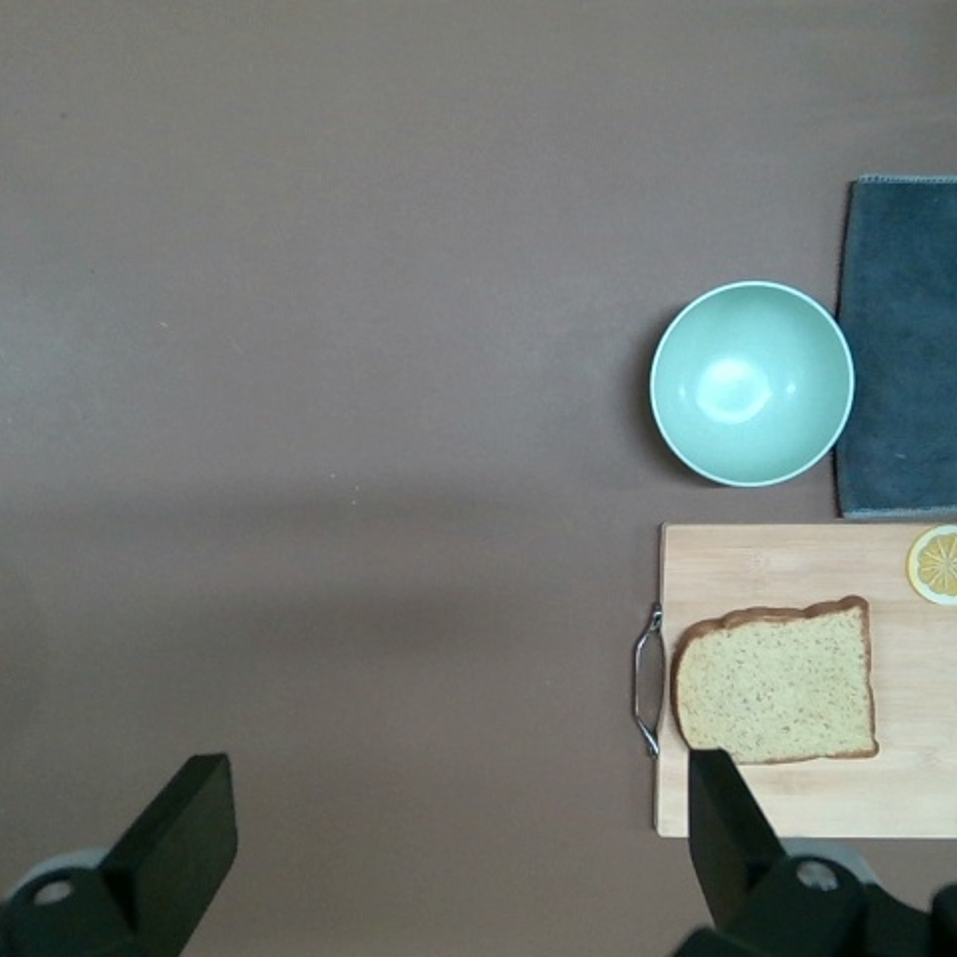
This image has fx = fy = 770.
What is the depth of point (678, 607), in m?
0.56
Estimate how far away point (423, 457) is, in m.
0.56
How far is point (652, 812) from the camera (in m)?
0.58
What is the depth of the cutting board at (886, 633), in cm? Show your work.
Physical size ≈ 23.6 cm
Edge pixels: (884, 835), (888, 524)
Size in the image = sqrt((888 - 884)^2 + (835 - 524)^2) = 311 px
Distance = focal length * physical size / size in the image = 770 * 23.6 / 311 = 58.4 cm
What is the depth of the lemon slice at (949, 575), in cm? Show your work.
Physical size ≈ 5.8 cm
Edge pixels: (949, 525), (949, 605)
Size in the image = 605 - 525 = 80 px
Distance = focal length * physical size / size in the image = 770 * 5.8 / 80 = 55.8 cm
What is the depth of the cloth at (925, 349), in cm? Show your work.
Physical size ≈ 23.8 cm
Edge pixels: (917, 514), (934, 178)
Size in the image = sqrt((934 - 917)^2 + (514 - 178)^2) = 336 px
Distance = focal length * physical size / size in the image = 770 * 23.8 / 336 = 54.5 cm
